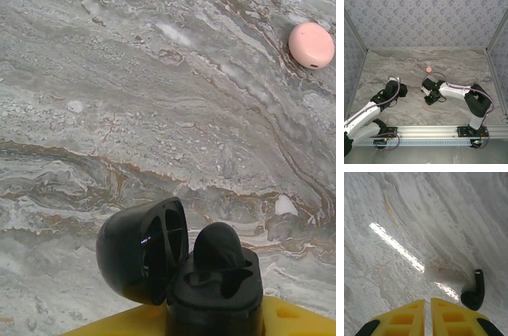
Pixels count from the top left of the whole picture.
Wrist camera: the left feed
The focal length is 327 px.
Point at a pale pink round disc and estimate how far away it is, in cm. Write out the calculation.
Pixel: (311, 45)
Edge pixels: (294, 28), (328, 62)
Size in pixels = sqrt((328 - 294)^2 + (62 - 28)^2) = 48 px
Physical size: about 4.9 cm
Depth = focal length * physical size / size in pixels = 327 * 4.9 / 48 = 33.4 cm
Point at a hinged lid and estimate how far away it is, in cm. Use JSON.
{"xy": [141, 252], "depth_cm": 6.4}
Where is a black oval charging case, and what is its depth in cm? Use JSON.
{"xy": [214, 304], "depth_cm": 6.1}
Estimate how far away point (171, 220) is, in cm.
8.9
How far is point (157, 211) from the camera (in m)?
0.078
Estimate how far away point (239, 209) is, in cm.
25.6
